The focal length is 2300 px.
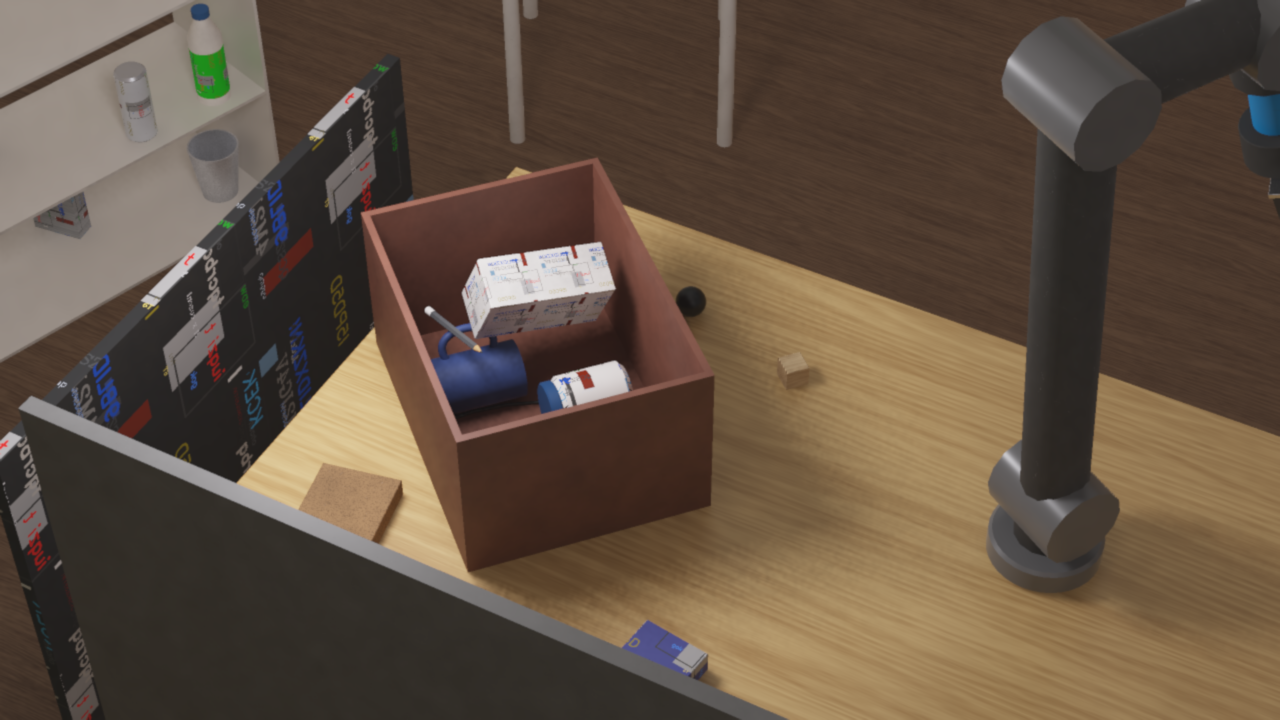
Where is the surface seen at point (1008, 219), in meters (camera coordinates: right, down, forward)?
(0.652, -0.248, 4.064)

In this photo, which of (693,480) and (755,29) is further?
(755,29)

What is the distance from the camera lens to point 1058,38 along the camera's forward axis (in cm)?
213.1

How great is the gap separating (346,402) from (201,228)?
130.3cm

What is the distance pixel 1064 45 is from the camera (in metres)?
2.124

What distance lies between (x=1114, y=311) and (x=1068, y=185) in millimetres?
1755

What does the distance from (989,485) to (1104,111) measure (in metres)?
0.641

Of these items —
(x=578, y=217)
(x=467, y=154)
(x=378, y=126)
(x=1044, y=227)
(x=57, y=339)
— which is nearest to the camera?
(x=1044, y=227)

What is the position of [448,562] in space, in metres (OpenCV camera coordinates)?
(-0.221, 0.234, 2.656)

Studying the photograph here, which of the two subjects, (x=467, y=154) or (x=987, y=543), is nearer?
(x=987, y=543)

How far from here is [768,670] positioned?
2.545m

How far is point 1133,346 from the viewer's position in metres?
3.838

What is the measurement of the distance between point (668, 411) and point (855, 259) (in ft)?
4.837

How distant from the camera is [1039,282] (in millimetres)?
2310

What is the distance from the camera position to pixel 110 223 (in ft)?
13.296

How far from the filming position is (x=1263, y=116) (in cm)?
236.5

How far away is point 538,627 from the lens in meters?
2.108
